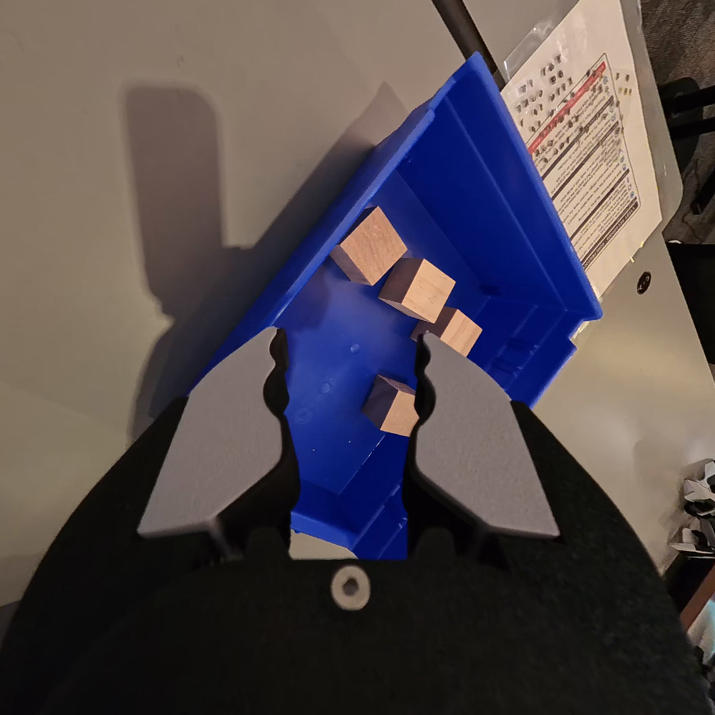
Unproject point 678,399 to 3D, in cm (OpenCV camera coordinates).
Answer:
(66.9, 8.8, 70.0)

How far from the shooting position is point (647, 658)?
0.046 meters

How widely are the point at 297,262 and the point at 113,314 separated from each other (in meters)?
0.130

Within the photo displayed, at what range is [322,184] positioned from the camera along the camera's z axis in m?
0.244

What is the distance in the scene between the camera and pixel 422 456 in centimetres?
7.4

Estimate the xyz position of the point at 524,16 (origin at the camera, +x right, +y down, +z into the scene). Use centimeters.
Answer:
(13.5, -27.8, 27.2)

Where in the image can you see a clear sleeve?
(576,138)

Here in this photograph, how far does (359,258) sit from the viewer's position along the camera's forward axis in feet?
0.753

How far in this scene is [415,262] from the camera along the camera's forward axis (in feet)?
0.854

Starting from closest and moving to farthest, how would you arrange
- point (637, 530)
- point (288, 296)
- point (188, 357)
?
point (288, 296) → point (188, 357) → point (637, 530)

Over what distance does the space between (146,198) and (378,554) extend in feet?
1.033

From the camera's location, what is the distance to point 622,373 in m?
0.564

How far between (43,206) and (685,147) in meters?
2.129

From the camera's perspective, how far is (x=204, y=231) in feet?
0.723

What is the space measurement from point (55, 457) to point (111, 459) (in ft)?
0.104

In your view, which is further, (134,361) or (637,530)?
(637,530)

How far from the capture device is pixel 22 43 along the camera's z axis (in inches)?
6.38

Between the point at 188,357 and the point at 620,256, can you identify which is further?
the point at 620,256
